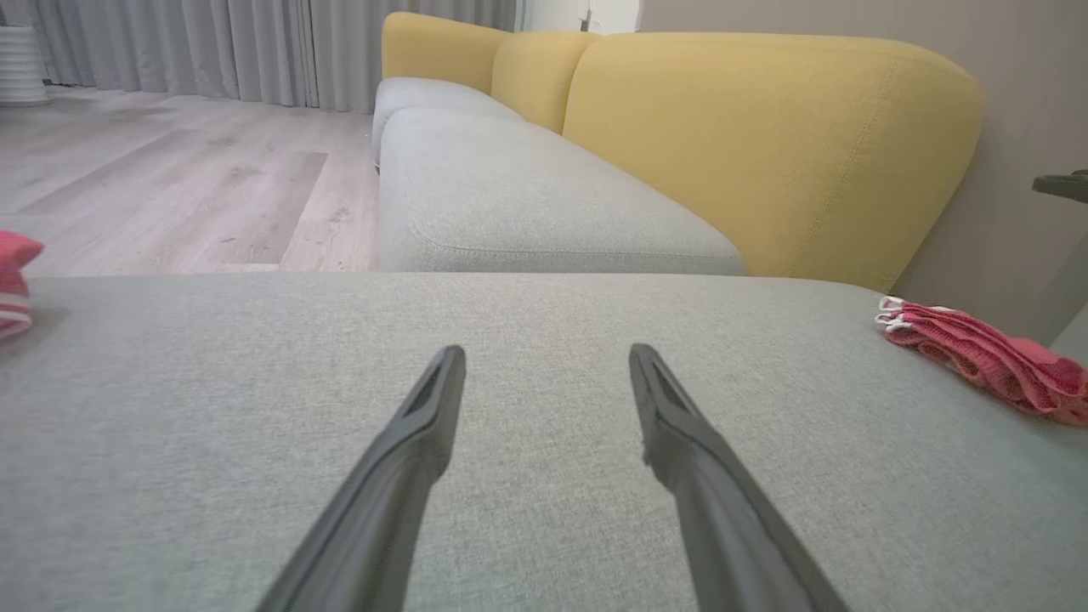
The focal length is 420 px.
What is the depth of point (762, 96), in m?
0.718
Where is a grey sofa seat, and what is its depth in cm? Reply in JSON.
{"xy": [512, 194], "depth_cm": 63.0}
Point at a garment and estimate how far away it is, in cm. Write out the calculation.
Position in the image: (987, 358)
Opposite edges: (974, 384), (999, 330)
Apparent size = √((999 − 974)² + (384 − 330)²) = 60 px
True size ≈ 4.8 cm
Depth = focal length × true size / apparent size = 420 × 4.8 / 60 = 33.6 cm
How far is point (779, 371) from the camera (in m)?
0.289
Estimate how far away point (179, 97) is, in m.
2.611
